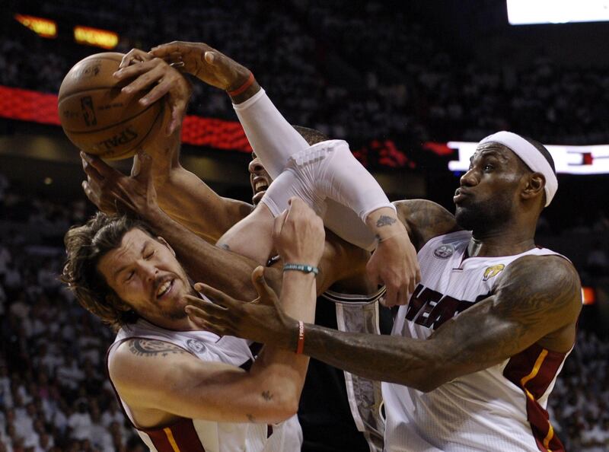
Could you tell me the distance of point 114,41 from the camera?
45.1 ft

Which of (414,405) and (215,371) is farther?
(414,405)

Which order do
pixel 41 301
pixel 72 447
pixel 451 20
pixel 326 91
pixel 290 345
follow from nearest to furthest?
pixel 290 345 → pixel 72 447 → pixel 41 301 → pixel 326 91 → pixel 451 20

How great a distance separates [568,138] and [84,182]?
44.5ft

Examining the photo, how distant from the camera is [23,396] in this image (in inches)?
346

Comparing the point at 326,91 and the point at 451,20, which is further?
the point at 451,20

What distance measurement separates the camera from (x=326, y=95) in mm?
14984

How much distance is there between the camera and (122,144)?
297 centimetres

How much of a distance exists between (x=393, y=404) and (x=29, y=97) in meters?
9.72

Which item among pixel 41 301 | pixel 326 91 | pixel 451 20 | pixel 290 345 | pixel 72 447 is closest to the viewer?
pixel 290 345

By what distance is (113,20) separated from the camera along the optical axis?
46.2ft

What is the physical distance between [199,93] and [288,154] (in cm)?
1004

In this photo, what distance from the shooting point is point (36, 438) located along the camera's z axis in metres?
8.25

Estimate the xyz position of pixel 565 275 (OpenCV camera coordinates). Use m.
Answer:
(0.96, 0.18, 2.94)

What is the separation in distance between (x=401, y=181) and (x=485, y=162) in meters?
10.8

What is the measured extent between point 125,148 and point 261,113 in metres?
0.59

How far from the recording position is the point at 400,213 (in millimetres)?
3553

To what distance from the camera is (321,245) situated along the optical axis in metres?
2.60

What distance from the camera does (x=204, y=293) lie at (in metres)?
2.43

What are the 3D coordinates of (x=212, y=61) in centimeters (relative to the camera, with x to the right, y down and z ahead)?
(-36, -65, 316)

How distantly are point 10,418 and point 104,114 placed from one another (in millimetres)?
6350

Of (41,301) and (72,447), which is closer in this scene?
(72,447)

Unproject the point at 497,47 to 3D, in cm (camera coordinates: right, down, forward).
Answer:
(442, -409, 1838)
